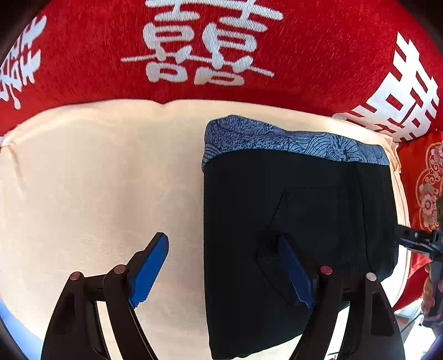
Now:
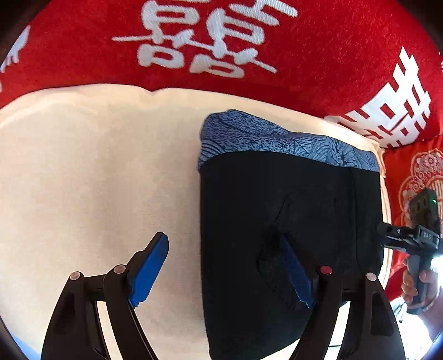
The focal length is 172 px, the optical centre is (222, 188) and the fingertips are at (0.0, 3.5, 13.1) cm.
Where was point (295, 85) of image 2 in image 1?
[294, 87]
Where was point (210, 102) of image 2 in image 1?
[216, 110]
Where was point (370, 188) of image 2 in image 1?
[377, 183]
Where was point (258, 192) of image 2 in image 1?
[255, 188]
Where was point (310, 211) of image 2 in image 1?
[310, 206]
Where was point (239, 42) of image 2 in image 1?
[234, 52]
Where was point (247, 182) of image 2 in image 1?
[245, 180]
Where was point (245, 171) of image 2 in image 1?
[242, 170]
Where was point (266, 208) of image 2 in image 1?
[264, 206]
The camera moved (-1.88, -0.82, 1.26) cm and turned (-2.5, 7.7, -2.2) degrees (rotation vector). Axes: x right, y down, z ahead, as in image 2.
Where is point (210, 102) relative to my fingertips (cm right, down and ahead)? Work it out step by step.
Match in image 1: (216, 110)
Lens distortion: small
Corrected for the turn = (216, 110) rotated by (2.5, -7.7, 2.2) degrees = (196, 99)
Shift in x = 196 − 210 = -14 px
Pixels from centre = 196 − 222 = -26 px
Depth = (focal length × move right − pixels from centre × move ahead) / shift = (172 × (-1.88) − (-26) × 1.26) / (-14) = (-323.36 − (-32.76)) / (-14) = -290.6 / (-14) = 20.8 cm
Right of the camera ≈ -1.6 cm
Down from the camera ≈ -11.6 cm
Offset = (right, down, depth) − fingertips = (-1.6, -11.6, 20.8) − (0.0, 3.5, 13.1) = (-1.6, -15.1, 7.7) cm
Between the fingers? no
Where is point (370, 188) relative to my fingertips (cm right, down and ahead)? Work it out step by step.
Match in image 1: (377, 183)
Lens distortion: large, but it has little effect on this depth
Corrected for the turn = (377, 183) rotated by (2.5, -7.7, 2.2) degrees = (340, 181)
Shift in x = 340 − 370 = -30 px
Pixels from centre = 340 − 222 = 118 px
Depth = (focal length × move right − pixels from centre × move ahead) / shift = (172 × (-1.88) − 118 × 1.26) / (-30) = (-323.36 − 148.68) / (-30) = -472.04 / (-30) = 15.7 cm
Right of the camera ≈ 18.6 cm
Down from the camera ≈ 0.0 cm
Offset = (right, down, depth) − fingertips = (18.6, 0.0, 15.7) − (0.0, 3.5, 13.1) = (18.6, -3.5, 2.6) cm
Between the fingers? no
